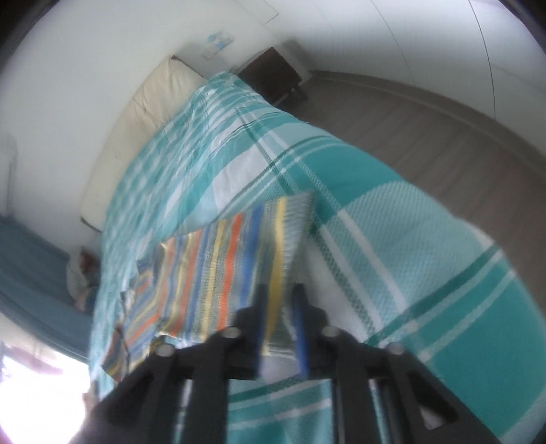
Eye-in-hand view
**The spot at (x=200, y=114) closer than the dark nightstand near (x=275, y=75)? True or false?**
True

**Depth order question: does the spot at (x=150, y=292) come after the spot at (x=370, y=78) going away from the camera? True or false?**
False

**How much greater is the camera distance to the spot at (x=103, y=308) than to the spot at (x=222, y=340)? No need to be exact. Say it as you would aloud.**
Seventy-three centimetres

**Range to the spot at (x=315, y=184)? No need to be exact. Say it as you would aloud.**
Seventeen centimetres

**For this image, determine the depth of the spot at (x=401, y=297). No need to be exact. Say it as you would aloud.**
Ten centimetres

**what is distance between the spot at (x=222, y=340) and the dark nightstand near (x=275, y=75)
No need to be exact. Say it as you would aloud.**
One hundred forty-eight centimetres

